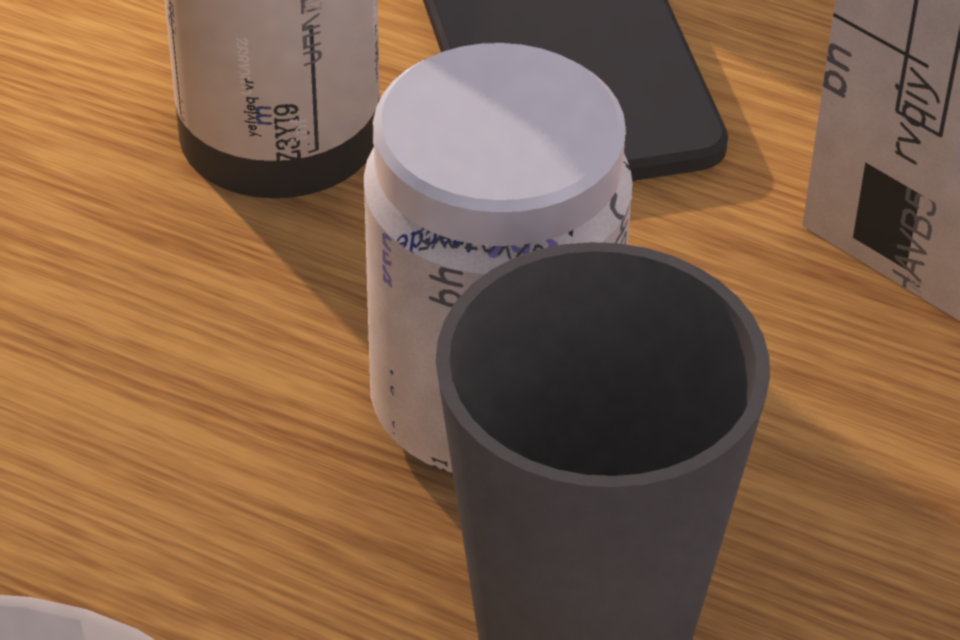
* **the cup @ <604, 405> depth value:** 59 centimetres
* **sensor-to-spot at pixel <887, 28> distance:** 65 centimetres
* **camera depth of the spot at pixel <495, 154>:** 59 centimetres
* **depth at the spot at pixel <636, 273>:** 56 centimetres
